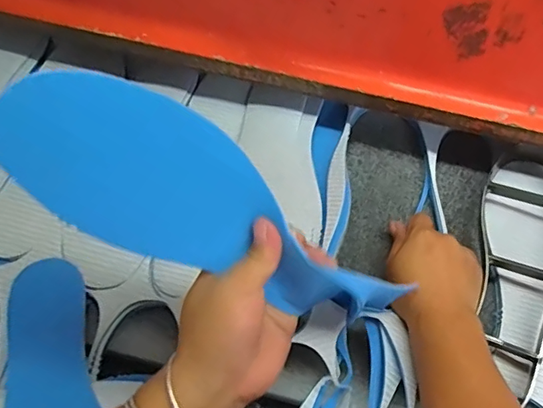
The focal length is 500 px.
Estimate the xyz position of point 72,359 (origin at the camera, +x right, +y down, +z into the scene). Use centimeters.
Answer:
(-16.8, 13.6, 46.8)

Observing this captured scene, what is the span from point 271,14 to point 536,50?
0.242m

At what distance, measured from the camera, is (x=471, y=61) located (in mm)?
436

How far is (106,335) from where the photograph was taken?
0.471 m

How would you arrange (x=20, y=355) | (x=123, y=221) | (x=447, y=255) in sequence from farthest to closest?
(x=20, y=355)
(x=447, y=255)
(x=123, y=221)

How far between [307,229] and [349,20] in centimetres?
19.1

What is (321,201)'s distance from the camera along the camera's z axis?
48.1cm

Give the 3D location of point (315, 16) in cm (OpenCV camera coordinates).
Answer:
(4.2, -16.9, 45.7)

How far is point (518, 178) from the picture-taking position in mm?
507

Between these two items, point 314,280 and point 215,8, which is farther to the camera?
point 215,8

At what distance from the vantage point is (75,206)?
30.8cm

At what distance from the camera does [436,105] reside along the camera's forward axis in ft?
1.545

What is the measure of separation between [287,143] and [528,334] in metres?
0.303

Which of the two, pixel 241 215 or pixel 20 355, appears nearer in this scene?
pixel 241 215

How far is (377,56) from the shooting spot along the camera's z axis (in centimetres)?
46.9

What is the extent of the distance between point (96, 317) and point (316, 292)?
221 millimetres

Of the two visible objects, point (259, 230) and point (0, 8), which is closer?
point (259, 230)

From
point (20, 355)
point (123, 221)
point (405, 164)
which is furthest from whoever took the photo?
point (405, 164)

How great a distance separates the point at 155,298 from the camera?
484mm

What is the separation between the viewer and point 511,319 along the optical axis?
0.430m

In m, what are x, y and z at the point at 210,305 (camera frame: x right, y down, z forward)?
(-0.036, 0.064, 0.322)

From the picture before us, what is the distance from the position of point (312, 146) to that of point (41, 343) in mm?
304

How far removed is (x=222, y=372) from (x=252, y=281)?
0.059 metres
